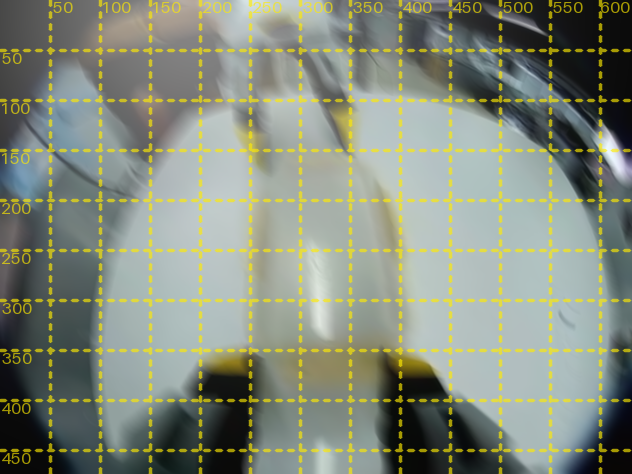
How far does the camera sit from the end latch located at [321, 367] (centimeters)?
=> Estimated at 11.9 cm.
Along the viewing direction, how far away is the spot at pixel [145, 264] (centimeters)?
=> 16.0 cm, roughly.
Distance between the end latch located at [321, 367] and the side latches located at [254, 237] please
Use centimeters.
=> Around 11.0 cm.
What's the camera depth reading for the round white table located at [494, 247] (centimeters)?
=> That's 15.2 cm.
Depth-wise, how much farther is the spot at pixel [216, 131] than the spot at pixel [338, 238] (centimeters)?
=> Depth difference is 10.1 cm.
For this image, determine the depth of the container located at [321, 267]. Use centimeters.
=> Looks like 15.1 cm.
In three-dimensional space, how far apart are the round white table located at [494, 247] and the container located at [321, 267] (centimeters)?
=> Roughly 17.5 cm in a straight line.
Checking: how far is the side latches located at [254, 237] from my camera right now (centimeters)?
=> Around 16.1 cm.
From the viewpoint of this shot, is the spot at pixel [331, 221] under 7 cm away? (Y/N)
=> N
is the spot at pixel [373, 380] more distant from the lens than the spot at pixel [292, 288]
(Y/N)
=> N
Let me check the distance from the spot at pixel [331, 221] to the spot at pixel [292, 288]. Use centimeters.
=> The distance is about 6.3 cm.
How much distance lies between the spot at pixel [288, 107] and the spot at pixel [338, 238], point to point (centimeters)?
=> ~27.1 cm
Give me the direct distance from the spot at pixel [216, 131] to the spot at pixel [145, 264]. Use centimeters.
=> They're about 23.1 cm apart.
